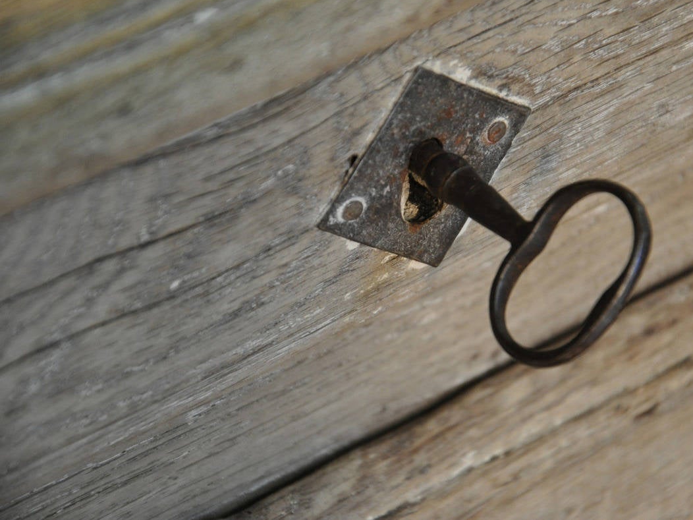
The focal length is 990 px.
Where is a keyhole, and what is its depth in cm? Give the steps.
Position in the image: (417, 201)
Endpoints: (405, 177), (427, 219)
Size in the image = √((427 - 405)² + (219 - 177)²) = 47 px
Real size ≈ 1.1 cm
Distance from the camera = focal length · real size / size in the image = 990 · 1.1 / 47 = 23.2 cm
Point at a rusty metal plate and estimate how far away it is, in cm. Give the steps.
Position in the image: (391, 183)
Endpoints: (361, 242), (482, 91)
Size in the image = √((482 - 361)² + (242 - 91)²) = 193 px
Real size ≈ 4.2 cm
Distance from the camera = focal length · real size / size in the image = 990 · 4.2 / 193 = 21.5 cm
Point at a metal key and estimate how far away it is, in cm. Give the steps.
Position in the image: (530, 243)
Endpoints: (415, 145), (616, 316)
Size in the image = √((616 - 415)² + (316 - 145)²) = 264 px
Real size ≈ 5.4 cm
Distance from the camera = focal length · real size / size in the image = 990 · 5.4 / 264 = 20.2 cm
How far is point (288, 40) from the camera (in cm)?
18.5
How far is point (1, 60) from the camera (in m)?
0.173
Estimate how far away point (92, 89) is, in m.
0.177
